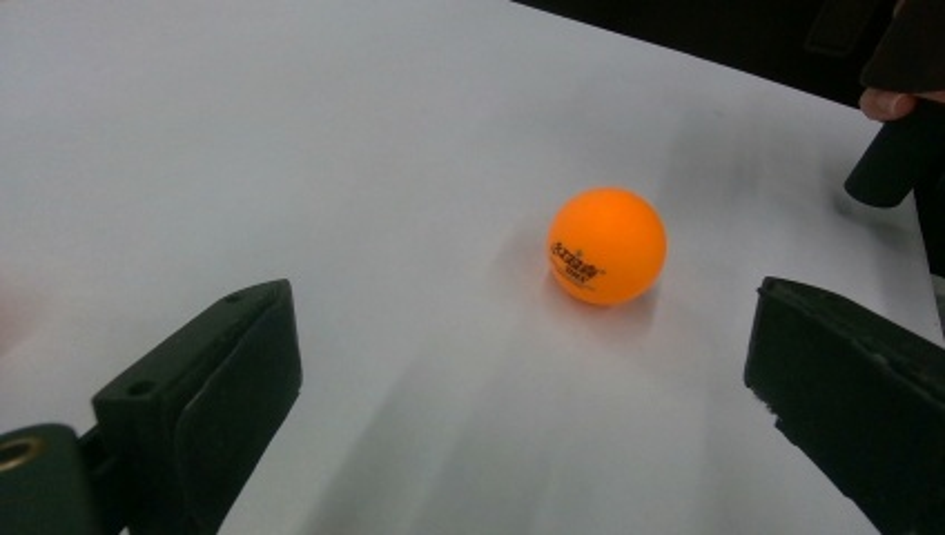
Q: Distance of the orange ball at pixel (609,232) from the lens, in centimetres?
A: Roughly 15.0 centimetres from the viewpoint.
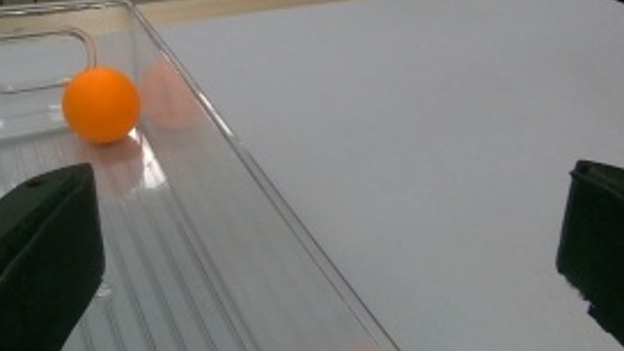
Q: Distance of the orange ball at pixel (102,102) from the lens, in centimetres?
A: Roughly 25.5 centimetres from the viewpoint.
